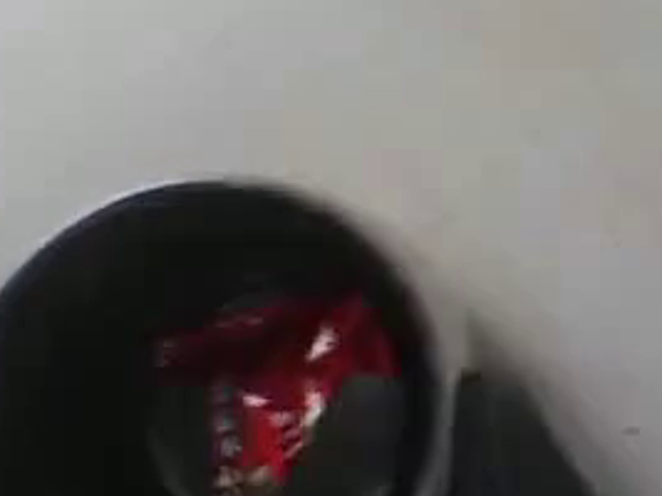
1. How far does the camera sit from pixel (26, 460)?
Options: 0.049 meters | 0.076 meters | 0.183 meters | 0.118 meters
0.183 meters
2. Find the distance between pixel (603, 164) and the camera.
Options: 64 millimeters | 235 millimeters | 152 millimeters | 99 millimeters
235 millimeters
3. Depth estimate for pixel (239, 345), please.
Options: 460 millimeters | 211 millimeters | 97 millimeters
211 millimeters
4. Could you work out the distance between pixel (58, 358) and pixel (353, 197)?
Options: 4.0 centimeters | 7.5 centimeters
7.5 centimeters
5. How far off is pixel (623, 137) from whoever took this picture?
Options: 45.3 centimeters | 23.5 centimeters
23.5 centimeters
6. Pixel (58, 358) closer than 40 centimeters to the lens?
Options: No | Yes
Yes
